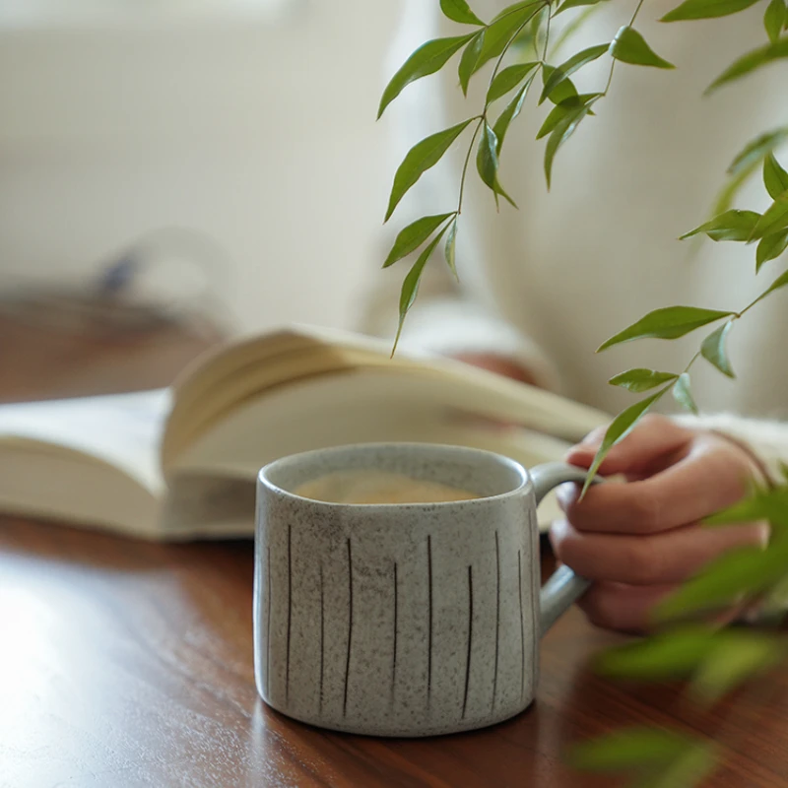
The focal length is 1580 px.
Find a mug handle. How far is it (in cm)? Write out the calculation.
Position in the image: (562, 576)
Endpoints: (557, 462), (557, 620)
Apparent span = 620 − 462 = 158 px
Physical span ≈ 5.2 cm
Depth = focal length × physical span ÷ apparent span = 1580 × 5.2 ÷ 158 = 52.0 cm
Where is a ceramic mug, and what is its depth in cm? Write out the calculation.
Position in the image: (405, 594)
Endpoints: (254, 629), (564, 567)
Apparent span = √((564 − 254)² + (629 − 567)²) = 316 px
Physical span ≈ 9.4 cm
Depth = focal length × physical span ÷ apparent span = 1580 × 9.4 ÷ 316 = 47.0 cm
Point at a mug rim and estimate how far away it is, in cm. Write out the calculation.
Position in the image: (397, 444)
Endpoints: (257, 474), (529, 476)
Apparent span = √((529 − 257)² + (476 − 474)²) = 272 px
Physical span ≈ 8.6 cm
Depth = focal length × physical span ÷ apparent span = 1580 × 8.6 ÷ 272 = 50.0 cm
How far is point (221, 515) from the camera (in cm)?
68.1
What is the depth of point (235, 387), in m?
0.652
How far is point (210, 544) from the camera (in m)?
0.672
